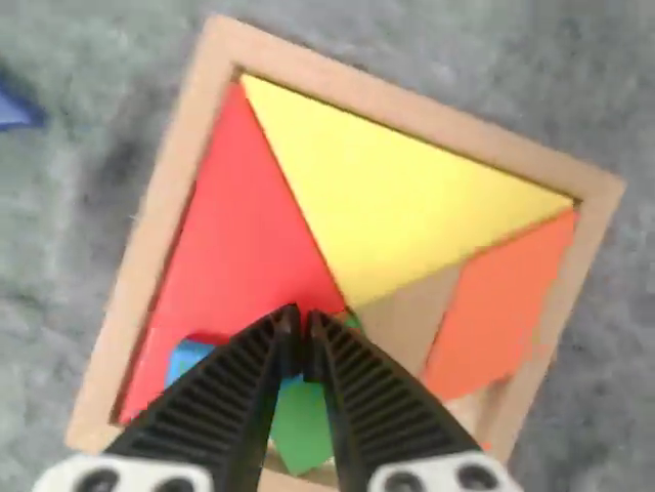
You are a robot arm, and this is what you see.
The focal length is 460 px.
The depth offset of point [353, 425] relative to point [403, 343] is -39 mm.
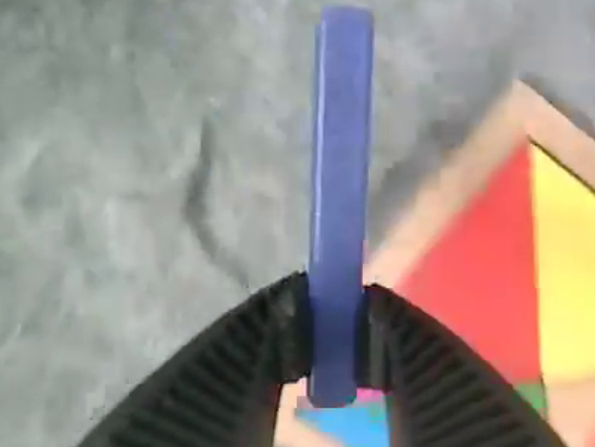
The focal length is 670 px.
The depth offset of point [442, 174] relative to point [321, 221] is 54 mm.
